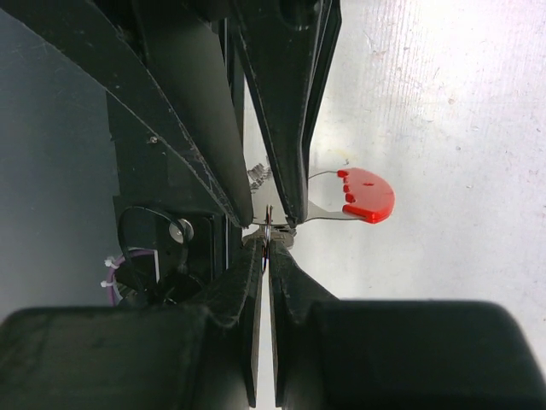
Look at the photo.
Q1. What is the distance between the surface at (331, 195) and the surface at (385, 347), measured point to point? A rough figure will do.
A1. approx. 318 mm

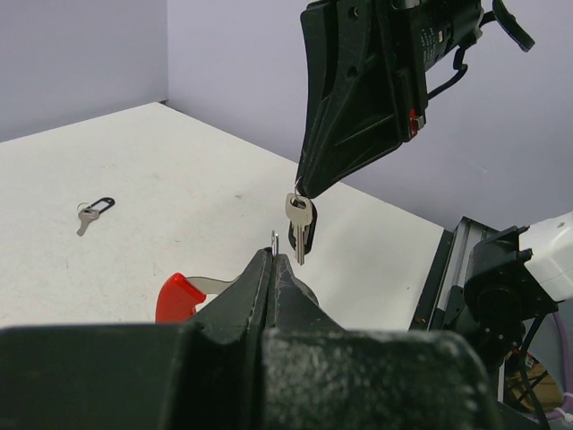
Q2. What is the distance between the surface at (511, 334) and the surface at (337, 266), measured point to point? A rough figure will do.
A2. approx. 217 mm

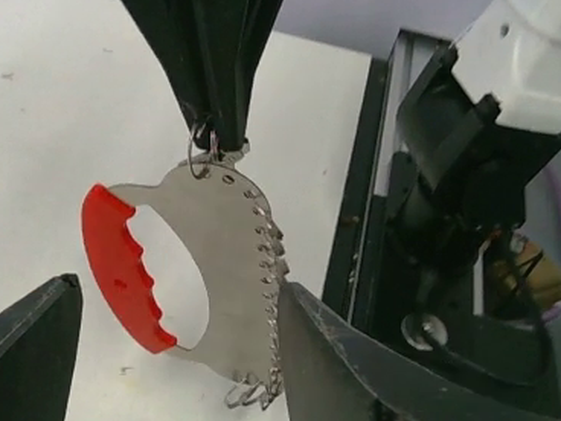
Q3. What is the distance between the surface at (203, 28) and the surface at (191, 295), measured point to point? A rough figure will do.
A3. approx. 256 mm

